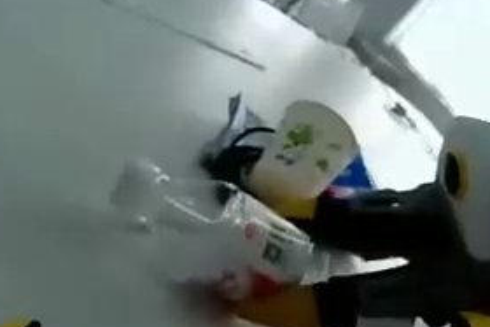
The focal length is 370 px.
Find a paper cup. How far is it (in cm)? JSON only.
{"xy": [314, 146], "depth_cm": 28.8}
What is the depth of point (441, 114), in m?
2.285
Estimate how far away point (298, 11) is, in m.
2.135
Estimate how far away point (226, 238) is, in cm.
19.8
